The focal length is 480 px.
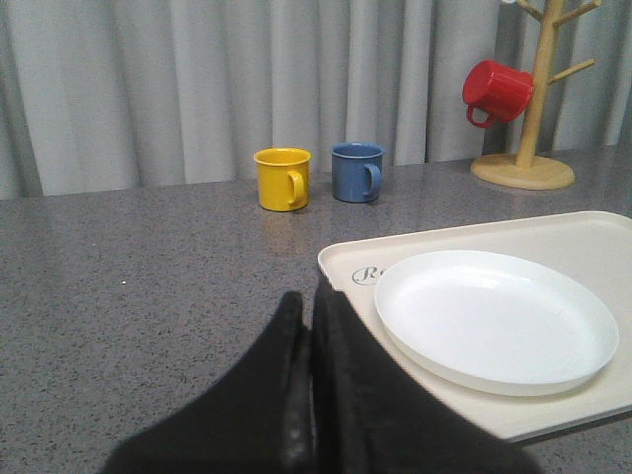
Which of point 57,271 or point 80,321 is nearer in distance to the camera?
point 80,321

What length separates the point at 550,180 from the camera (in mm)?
720

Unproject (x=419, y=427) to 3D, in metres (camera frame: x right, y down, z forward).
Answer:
(0.014, 0.028, 0.065)

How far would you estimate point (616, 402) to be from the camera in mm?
322

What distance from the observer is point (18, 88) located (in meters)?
0.662

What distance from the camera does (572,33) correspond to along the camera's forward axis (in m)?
0.831

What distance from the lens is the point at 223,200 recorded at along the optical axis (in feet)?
2.257

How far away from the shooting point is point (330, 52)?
29.74 inches

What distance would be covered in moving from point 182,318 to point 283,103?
423 mm

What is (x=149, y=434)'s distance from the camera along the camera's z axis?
0.198 ft

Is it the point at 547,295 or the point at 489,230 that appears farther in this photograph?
the point at 489,230

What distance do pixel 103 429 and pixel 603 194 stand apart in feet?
2.252

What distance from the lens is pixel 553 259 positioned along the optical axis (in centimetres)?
51.0

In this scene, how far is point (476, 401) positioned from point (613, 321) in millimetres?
136

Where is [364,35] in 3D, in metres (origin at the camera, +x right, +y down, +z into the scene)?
(0.072, -0.272, 0.734)

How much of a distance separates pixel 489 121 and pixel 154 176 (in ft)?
1.693

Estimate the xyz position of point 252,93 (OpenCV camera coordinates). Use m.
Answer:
(-0.099, -0.187, 0.744)

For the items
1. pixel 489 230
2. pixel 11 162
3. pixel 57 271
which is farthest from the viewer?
pixel 11 162

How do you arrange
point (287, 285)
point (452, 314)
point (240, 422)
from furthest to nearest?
1. point (287, 285)
2. point (452, 314)
3. point (240, 422)

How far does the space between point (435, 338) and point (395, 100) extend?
51.8 cm

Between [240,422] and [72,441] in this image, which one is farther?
[72,441]

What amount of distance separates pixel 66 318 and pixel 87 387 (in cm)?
10.1

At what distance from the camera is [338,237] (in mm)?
570
